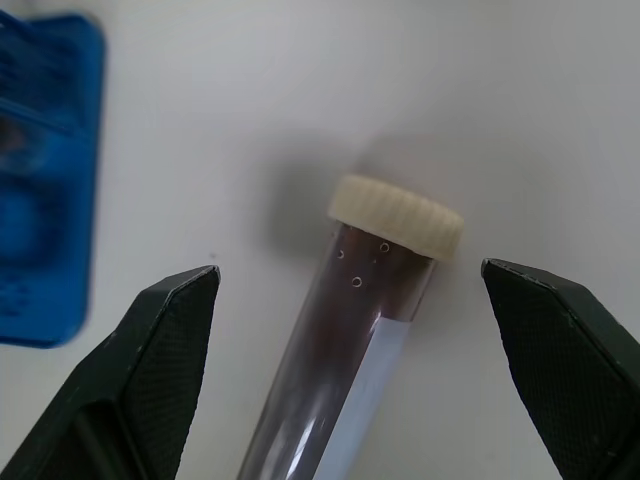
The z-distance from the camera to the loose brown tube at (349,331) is 10 centimeters.
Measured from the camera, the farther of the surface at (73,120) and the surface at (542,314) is the surface at (73,120).
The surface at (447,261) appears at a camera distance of 10 centimeters.
